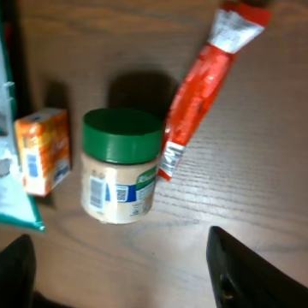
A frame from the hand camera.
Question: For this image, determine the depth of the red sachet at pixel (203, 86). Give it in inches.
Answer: 8.5 in

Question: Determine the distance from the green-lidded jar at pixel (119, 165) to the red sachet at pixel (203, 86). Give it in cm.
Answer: 8.7 cm

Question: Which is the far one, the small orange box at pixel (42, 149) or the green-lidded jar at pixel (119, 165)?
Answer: The small orange box

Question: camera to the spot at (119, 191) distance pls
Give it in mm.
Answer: 216 mm

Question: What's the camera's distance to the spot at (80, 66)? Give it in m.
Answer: 0.249 m

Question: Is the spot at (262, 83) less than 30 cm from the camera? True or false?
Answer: True

